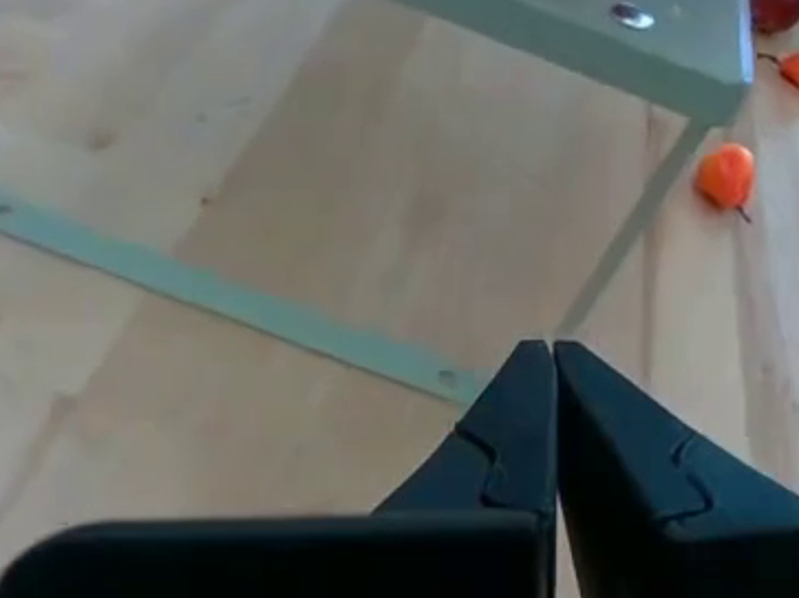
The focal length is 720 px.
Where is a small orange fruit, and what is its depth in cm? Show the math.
Position in the image: (727, 166)
Edges: (725, 144), (725, 208)
Size in pixels = 208 - 144 = 64 px
Real size ≈ 3.4 cm
Distance from the camera = focal length · real size / size in pixels = 720 · 3.4 / 64 = 38.2 cm
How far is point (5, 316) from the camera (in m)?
0.233
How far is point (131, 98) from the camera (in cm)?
31.3
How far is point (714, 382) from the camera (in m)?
0.300
